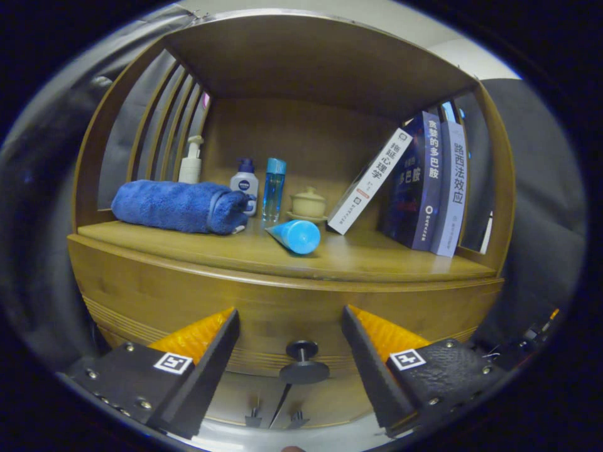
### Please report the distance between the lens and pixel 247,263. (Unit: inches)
That's 5.9 in.

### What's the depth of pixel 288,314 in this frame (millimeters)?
Close to 137 mm.

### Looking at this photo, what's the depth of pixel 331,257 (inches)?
Close to 7.7 in.

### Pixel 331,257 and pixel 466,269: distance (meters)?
Roughly 0.186 m.

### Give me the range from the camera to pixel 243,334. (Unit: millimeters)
135 mm.

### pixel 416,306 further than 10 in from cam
No

